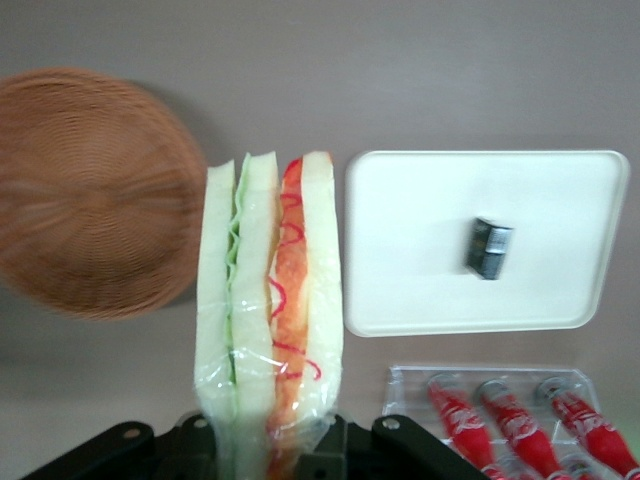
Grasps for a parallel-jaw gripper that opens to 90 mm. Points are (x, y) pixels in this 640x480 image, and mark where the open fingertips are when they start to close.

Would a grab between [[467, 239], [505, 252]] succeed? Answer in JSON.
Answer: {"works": true}

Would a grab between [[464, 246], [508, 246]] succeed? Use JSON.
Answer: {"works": true}

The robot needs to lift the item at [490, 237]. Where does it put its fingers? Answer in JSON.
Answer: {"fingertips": [[475, 276], [496, 217]]}

